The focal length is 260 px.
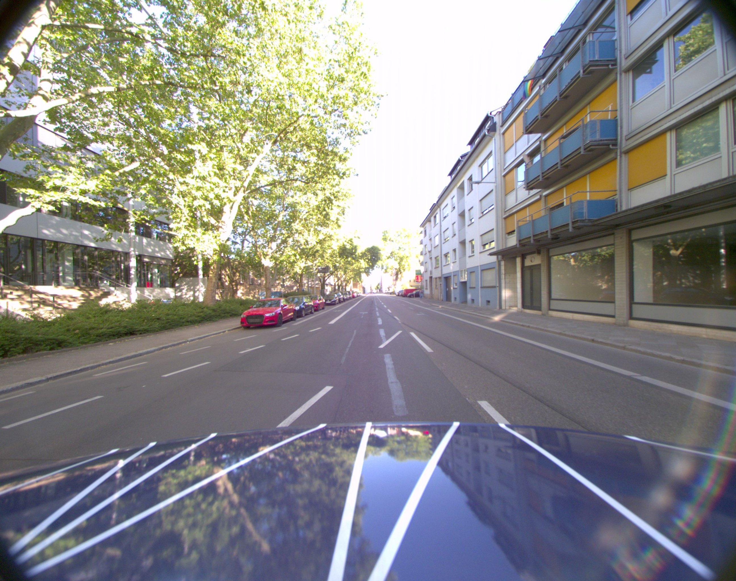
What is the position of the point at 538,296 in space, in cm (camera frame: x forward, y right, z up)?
(1371, 898, -18)

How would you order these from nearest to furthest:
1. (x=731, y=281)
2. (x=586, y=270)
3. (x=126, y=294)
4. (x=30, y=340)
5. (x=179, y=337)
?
(x=30, y=340) < (x=179, y=337) < (x=586, y=270) < (x=731, y=281) < (x=126, y=294)

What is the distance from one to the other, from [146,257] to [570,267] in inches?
1321

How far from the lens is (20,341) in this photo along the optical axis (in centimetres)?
644

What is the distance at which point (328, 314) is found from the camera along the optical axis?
63.0 ft

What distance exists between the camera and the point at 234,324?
46.7 ft

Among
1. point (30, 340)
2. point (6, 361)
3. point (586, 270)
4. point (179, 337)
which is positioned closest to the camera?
point (6, 361)

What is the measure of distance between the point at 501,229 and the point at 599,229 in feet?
27.0

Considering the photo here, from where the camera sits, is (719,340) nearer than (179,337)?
Yes

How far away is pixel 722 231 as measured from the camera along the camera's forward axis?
6.71 meters

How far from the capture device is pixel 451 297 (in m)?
30.1

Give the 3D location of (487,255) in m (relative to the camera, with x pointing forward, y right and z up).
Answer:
(19.43, 8.86, 2.88)

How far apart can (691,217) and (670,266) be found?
8366 millimetres

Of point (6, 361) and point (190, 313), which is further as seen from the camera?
point (190, 313)

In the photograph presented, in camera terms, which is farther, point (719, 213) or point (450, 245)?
point (450, 245)

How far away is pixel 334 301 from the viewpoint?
31.6 meters

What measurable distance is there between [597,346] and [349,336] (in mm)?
7618

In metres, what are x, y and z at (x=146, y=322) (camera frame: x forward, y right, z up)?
(10.51, -9.09, -1.21)

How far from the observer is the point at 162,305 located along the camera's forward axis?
1249cm

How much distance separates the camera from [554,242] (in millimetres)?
11016

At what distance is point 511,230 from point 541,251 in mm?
3400

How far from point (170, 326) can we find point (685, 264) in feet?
79.6

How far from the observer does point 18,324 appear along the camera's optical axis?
7.30m
